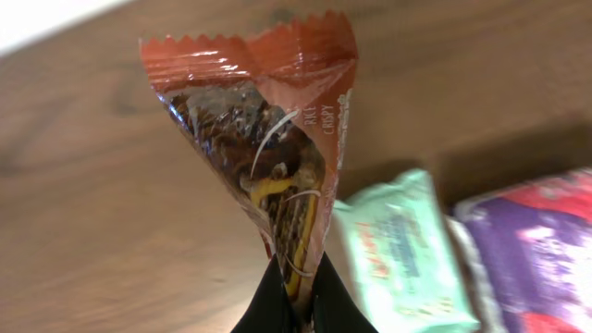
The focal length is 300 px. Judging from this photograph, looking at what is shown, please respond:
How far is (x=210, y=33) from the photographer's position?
280mm

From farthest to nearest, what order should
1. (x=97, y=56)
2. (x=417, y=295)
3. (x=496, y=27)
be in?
(x=97, y=56)
(x=496, y=27)
(x=417, y=295)

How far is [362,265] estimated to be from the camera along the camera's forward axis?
9.18 inches

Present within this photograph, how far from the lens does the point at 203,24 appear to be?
28.0 centimetres

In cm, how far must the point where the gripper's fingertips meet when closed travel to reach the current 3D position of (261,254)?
18.6

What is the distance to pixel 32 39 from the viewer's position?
0.287 meters

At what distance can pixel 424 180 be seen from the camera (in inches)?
9.28

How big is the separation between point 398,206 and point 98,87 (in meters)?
0.293

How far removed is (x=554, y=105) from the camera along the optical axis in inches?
10.00

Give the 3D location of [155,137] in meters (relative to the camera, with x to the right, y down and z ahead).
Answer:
(-0.129, -0.026, 0.281)

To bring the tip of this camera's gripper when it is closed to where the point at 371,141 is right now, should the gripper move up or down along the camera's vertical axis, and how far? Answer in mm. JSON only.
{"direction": "up", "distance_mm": 56}

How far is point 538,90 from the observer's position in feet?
0.845

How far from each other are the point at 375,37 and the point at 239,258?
235 mm

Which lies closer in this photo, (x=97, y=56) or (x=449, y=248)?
(x=449, y=248)

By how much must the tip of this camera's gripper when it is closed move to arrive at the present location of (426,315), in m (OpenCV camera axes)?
(0.093, 0.070, 0.112)

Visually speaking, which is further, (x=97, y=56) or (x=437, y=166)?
(x=97, y=56)

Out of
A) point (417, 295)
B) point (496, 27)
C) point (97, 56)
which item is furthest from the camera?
point (97, 56)

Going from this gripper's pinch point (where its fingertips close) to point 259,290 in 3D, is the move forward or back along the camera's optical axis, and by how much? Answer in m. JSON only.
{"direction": "back", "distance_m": 0.025}

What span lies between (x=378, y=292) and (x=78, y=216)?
282 millimetres

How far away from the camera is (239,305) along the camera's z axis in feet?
0.896

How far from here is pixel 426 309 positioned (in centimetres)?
20.8

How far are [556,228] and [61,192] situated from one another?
411 millimetres

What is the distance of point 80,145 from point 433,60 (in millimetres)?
337

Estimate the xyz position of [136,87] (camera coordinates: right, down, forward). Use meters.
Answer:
(-0.149, -0.074, 0.283)

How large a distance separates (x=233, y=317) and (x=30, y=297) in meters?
0.200

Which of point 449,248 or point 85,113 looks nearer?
point 449,248

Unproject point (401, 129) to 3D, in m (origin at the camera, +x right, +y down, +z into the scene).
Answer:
(0.096, -0.032, 0.265)
